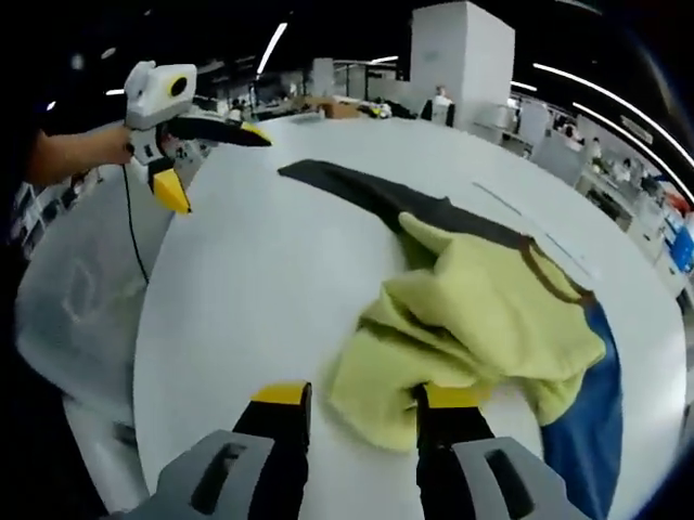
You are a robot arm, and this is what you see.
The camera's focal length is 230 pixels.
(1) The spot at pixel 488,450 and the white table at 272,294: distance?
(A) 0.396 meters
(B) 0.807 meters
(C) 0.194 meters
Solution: C
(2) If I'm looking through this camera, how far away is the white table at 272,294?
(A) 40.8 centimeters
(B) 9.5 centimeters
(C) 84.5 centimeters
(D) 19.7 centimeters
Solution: D
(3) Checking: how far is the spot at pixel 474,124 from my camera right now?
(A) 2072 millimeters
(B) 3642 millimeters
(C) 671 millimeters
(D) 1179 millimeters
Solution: A
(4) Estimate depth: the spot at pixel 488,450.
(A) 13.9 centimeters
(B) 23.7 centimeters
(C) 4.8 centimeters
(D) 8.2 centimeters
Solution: C
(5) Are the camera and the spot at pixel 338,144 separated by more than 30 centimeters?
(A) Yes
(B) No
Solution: A
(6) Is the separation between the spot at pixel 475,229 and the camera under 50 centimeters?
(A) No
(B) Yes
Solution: B
